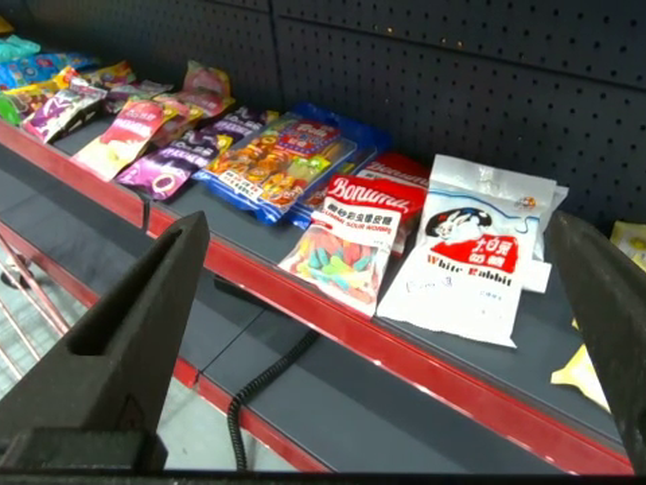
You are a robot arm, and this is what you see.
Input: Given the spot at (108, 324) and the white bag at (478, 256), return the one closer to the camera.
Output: The spot at (108, 324)
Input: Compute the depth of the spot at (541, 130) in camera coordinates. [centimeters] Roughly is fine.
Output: About 53 cm
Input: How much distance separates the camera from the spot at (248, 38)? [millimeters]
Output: About 728 mm
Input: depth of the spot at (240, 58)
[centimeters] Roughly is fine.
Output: About 77 cm
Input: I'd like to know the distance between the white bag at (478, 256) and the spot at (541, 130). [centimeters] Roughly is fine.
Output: About 20 cm
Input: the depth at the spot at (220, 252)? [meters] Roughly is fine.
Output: About 0.55 m
